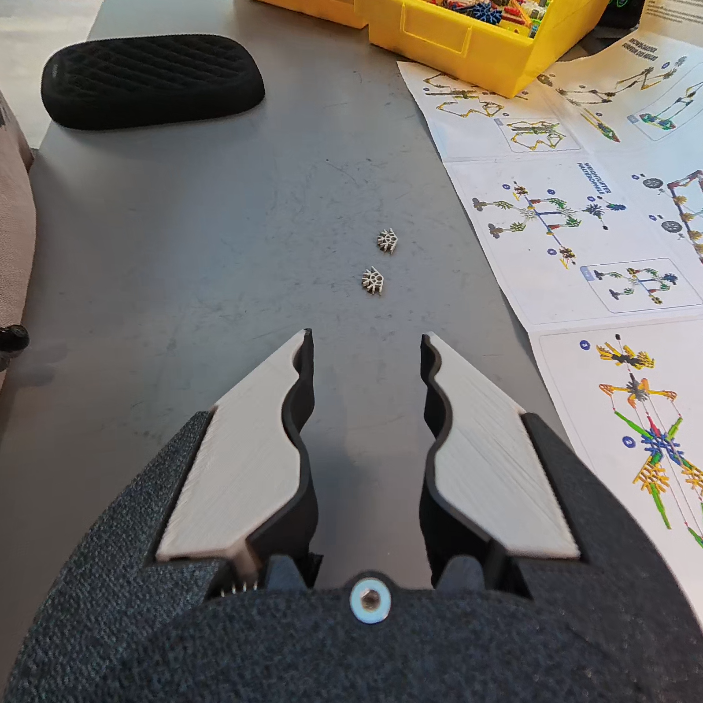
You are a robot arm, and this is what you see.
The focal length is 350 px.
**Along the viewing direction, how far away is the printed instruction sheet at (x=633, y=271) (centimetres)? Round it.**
~25 cm.

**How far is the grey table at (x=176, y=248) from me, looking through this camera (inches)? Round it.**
~10 in.

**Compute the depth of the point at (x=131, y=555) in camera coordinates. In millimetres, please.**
~61 mm.

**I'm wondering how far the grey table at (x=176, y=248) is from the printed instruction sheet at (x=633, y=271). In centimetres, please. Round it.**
~32 cm.

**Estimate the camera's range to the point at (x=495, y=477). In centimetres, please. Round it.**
~7 cm.

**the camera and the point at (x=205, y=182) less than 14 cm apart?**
No.

